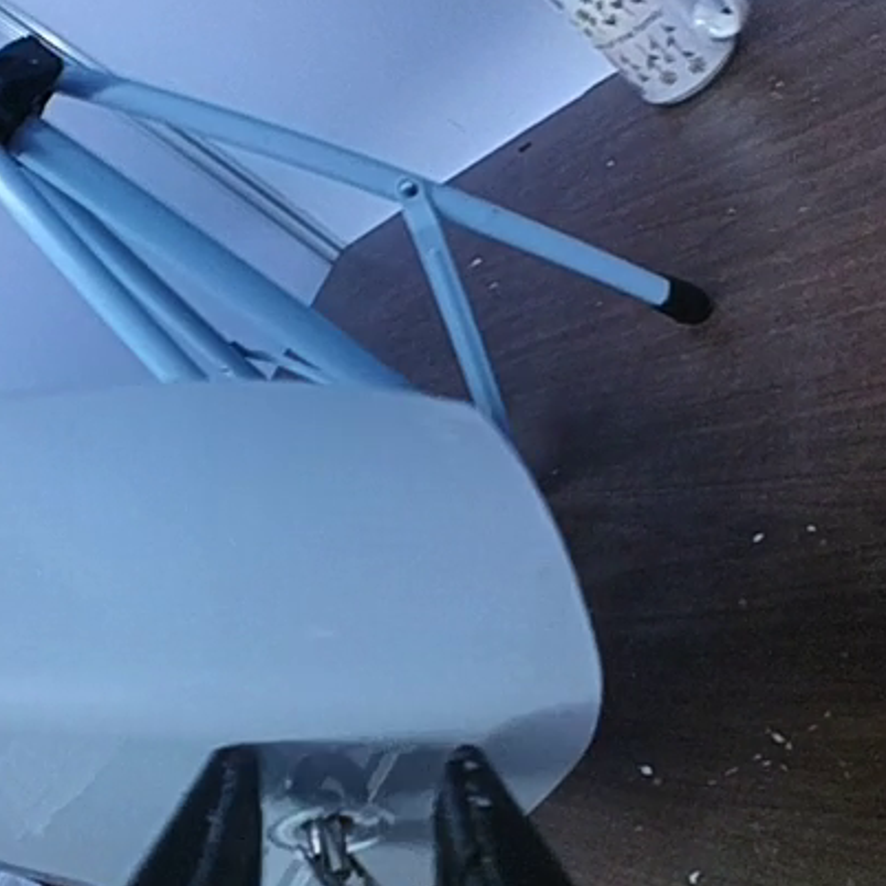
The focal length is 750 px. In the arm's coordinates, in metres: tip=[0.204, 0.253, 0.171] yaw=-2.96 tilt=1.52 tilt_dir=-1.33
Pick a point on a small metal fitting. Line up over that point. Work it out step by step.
Small metal fitting: pixel (325, 854)
Going straight down, the gripper lands at: (347, 779)
Gap right in the picture ≈ -0.018 m
Gap up in the picture ≈ -0.003 m
Picture right, in the arm's axes = (cos(yaw), sin(yaw)) = (cos(-2.96), sin(-2.96)) = (-0.984, -0.181)
Picture up, in the arm's axes = (-sin(yaw), cos(yaw)) = (0.181, -0.984)
Move = gap right × picture right + gap up × picture up = -0.018 × (-0.984, -0.181) + (-0.003) × (0.181, -0.984) = (0.017, 0.006) m
Goal = tip + move = (0.204, 0.253) + (0.017, 0.006) = (0.221, 0.259) m
Distance to move = √(0.017² + 0.006²) = 0.018 m
Already lined up (within 0.02 m)? 0.018 < 0.02, so yes
